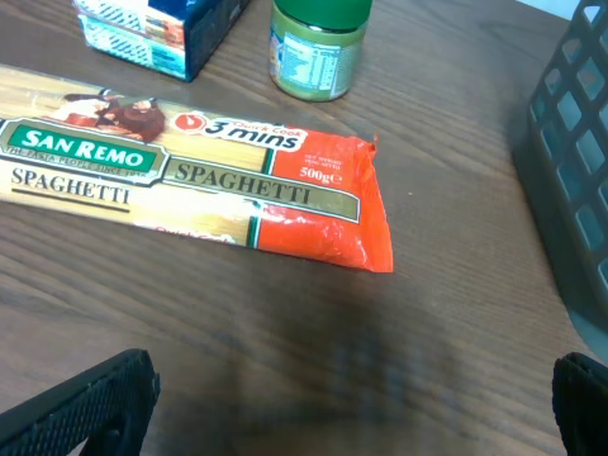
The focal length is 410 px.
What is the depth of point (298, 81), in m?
0.297
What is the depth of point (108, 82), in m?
0.277
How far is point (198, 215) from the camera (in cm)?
21.1
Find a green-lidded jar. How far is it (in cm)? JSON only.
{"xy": [318, 25], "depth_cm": 26.2}
